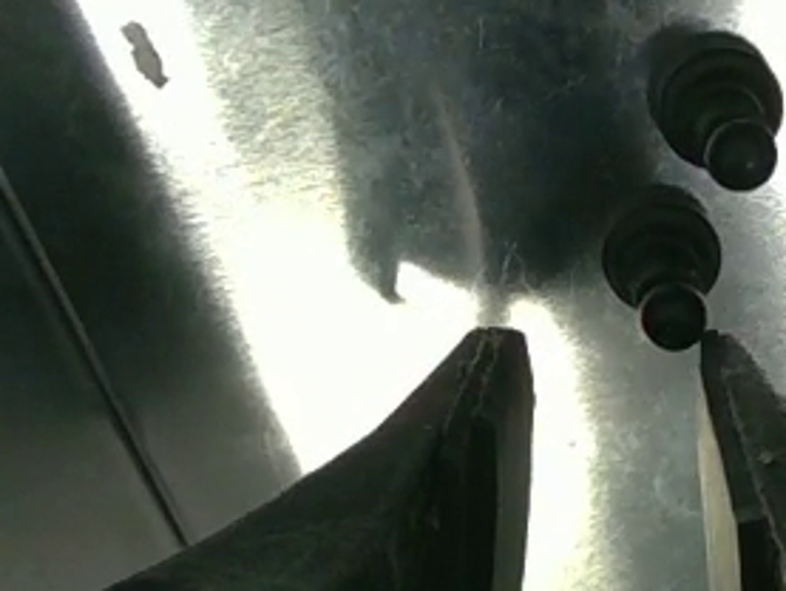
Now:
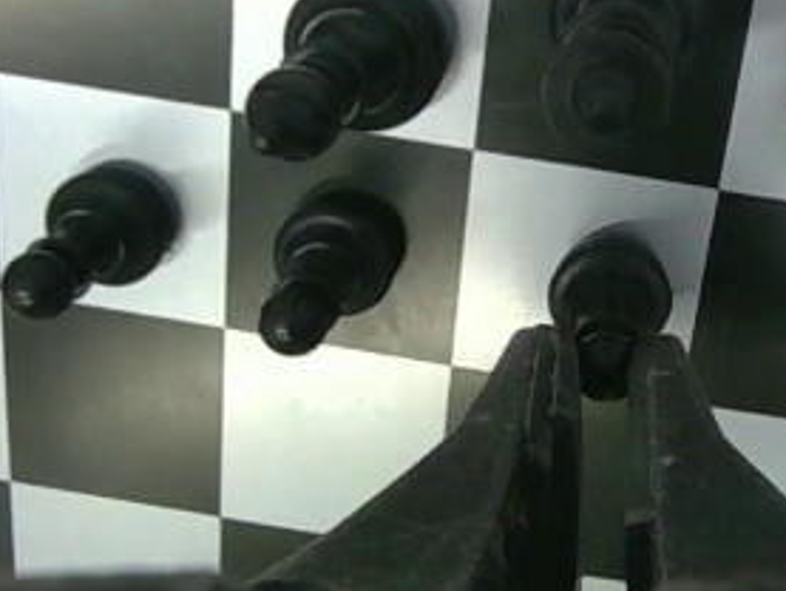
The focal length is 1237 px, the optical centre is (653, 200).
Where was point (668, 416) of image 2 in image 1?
on the gripper
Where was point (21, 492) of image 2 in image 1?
out of view
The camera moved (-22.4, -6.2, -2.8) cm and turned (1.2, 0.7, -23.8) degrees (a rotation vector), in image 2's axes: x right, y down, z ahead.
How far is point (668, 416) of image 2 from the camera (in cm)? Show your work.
Same point in image 1: it moves with the camera, so can't triangulate
Depth ≈ 11.2 cm
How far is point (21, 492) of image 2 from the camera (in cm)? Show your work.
Same point in image 1: out of view, so can't triangulate
Depth ≈ 18.1 cm
